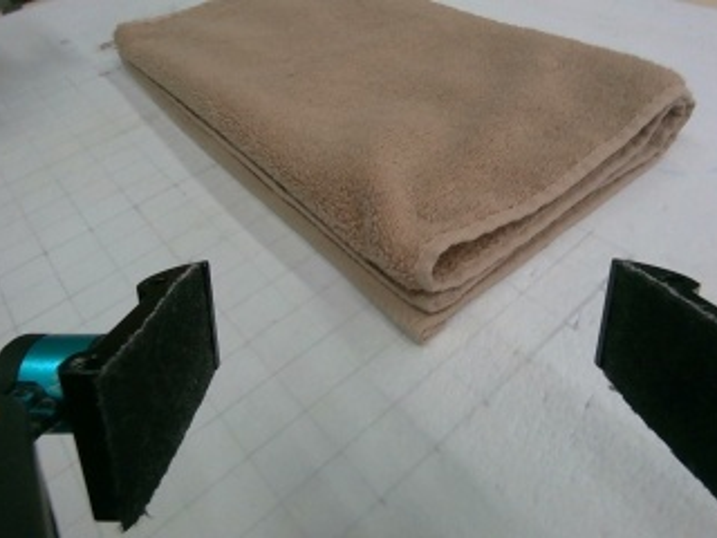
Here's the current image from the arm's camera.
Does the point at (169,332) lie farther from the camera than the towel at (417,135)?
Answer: no
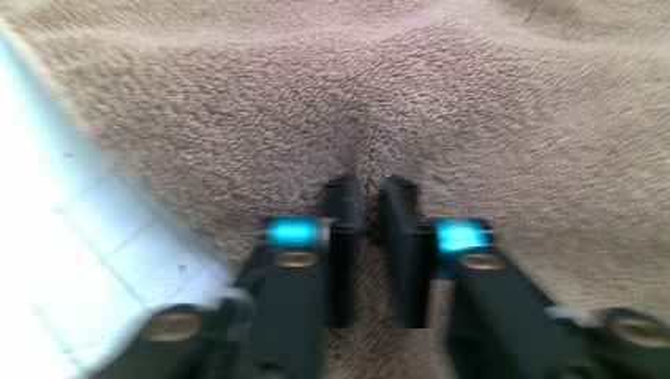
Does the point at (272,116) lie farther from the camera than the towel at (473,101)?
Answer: no
